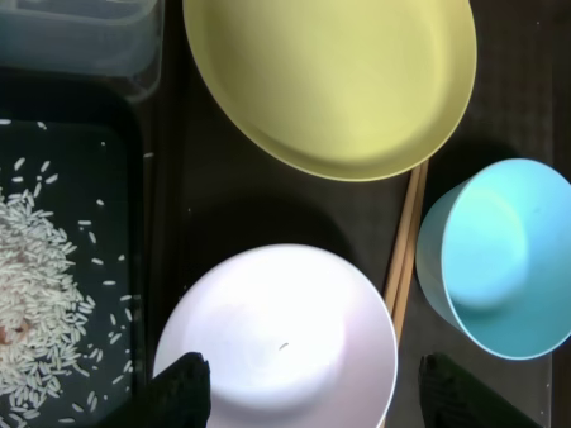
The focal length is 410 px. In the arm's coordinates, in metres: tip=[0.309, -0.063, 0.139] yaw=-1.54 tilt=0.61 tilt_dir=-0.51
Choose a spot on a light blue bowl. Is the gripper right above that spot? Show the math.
Light blue bowl: pixel (507, 241)
Spot straight below the gripper: (223, 303)
Offset right in the picture ≈ 0.201 m
Offset up in the picture ≈ 0.038 m
Picture right, in the arm's axes = (cos(yaw), sin(yaw)) = (cos(-1.54), sin(-1.54)) = (0.031, -1.000)
Picture up, in the arm's axes = (-sin(yaw), cos(yaw)) = (1.000, 0.031)
Move = offset right × picture right + offset up × picture up = 0.201 × (0.031, -1.000) + 0.038 × (1.000, 0.031) = (0.044, -0.200) m
Goal = tip + move = (0.309, -0.063) + (0.044, -0.200) = (0.353, -0.263) m
Distance to move = √(0.044² + (-0.200)²) = 0.205 m
Lined up (within 0.02 m)? 0.205 ≥ 0.02, so no
